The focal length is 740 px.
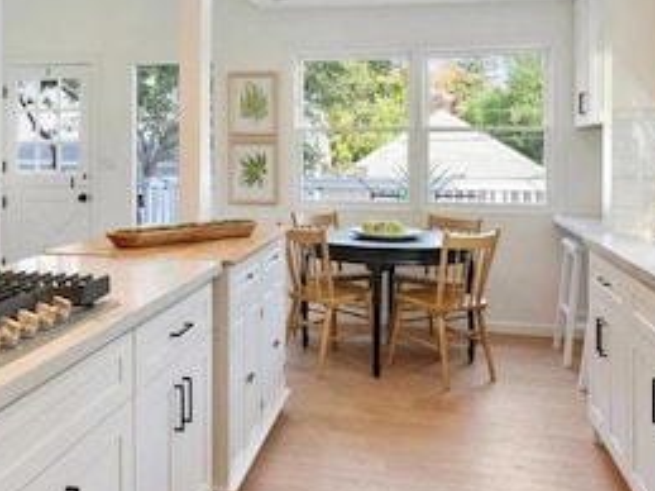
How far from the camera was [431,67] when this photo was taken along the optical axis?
5.69 meters

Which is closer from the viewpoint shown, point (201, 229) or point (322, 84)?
point (201, 229)

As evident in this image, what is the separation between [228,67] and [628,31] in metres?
3.22

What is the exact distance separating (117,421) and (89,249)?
3.90ft

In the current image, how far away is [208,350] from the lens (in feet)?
8.26

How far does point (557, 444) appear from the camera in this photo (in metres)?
3.54

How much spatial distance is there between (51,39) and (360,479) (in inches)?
176

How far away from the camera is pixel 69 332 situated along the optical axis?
153 cm

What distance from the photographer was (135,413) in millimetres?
1867

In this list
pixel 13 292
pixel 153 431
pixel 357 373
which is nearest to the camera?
pixel 13 292

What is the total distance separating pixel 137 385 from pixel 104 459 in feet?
0.75

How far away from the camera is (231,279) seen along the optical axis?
2648 millimetres

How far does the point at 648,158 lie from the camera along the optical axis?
3.49 metres

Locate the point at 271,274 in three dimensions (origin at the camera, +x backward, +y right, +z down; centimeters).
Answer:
(-329, -26, 12)

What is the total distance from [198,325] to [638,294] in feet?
4.95

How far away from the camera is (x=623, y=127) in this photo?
3.50 m

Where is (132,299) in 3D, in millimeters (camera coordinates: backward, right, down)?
(-1878, -504, 134)

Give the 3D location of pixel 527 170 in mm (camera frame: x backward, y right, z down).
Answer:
(-5703, 1461, -585)

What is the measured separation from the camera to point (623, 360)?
2.94 meters

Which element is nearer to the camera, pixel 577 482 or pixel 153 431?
pixel 153 431

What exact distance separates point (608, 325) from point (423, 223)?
2.68 m

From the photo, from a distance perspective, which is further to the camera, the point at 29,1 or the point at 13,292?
the point at 29,1

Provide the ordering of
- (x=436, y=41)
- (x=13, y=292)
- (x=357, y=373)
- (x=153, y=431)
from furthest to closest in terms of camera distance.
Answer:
1. (x=436, y=41)
2. (x=357, y=373)
3. (x=153, y=431)
4. (x=13, y=292)
